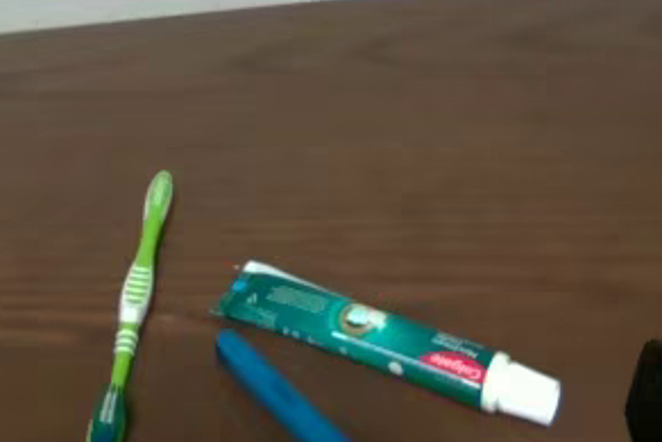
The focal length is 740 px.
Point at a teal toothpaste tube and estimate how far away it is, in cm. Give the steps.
Location: (273, 300)
Edges: (232, 285), (555, 404)
Size in the image = √((555 − 232)² + (404 − 285)²) = 344 px
Real size ≈ 13.9 cm
Depth = focal length × real size ÷ size in the image = 740 × 13.9 ÷ 344 = 29.9 cm
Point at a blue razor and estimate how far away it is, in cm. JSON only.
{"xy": [264, 381], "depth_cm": 27.8}
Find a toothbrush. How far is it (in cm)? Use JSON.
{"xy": [107, 422], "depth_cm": 27.4}
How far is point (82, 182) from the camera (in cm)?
42.6
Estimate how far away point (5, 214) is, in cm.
40.9
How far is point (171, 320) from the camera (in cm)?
32.8
